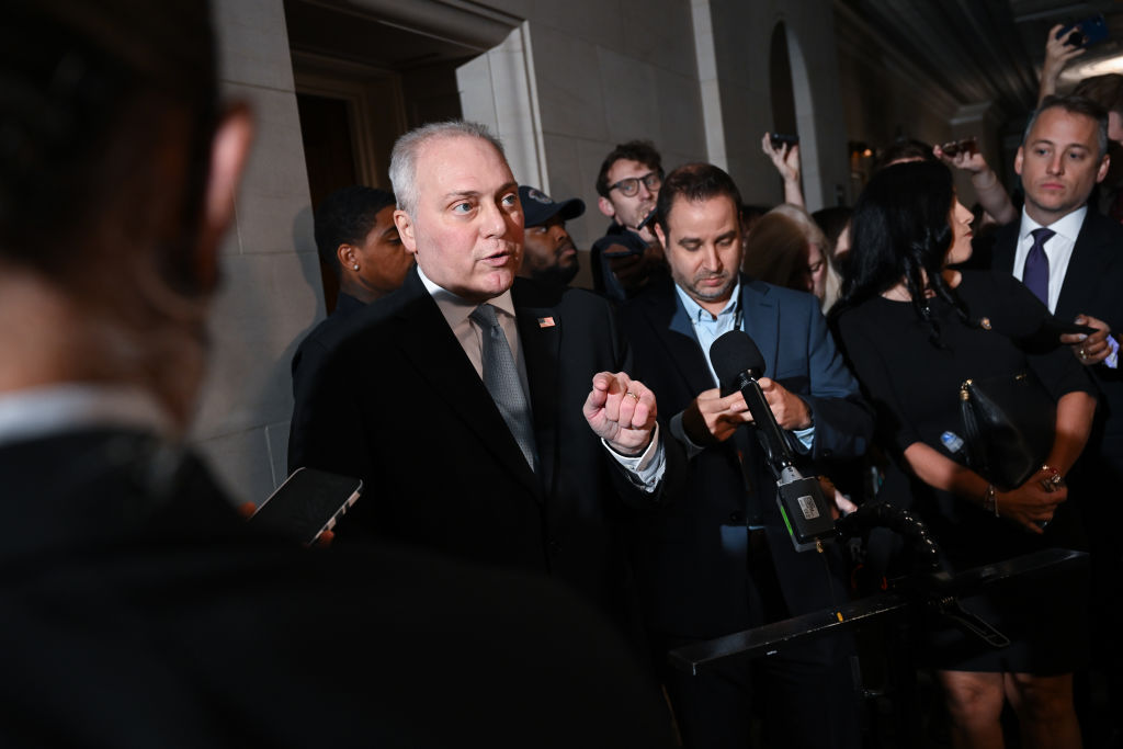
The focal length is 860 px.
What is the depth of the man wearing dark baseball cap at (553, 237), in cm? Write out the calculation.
Endpoints: (540, 190), (541, 283)
Actual size ~ 35.7 cm
Size in pixels = sqrt((541 - 540)**2 + (283 - 190)**2) = 93 px
Distance = focal length * actual size / size in pixels = 860 * 35.7 / 93 = 330.1 cm
